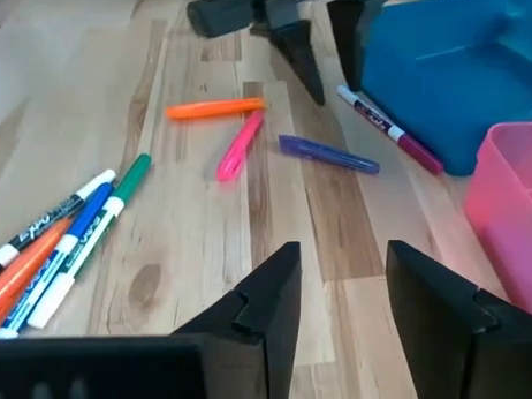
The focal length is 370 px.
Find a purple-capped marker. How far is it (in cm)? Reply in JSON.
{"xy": [296, 145], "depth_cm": 31.3}
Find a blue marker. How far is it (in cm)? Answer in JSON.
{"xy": [14, 322], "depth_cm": 20.0}
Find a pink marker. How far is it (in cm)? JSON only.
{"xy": [232, 163], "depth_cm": 29.3}
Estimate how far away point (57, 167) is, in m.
0.285
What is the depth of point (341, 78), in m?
0.401
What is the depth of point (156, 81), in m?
0.371
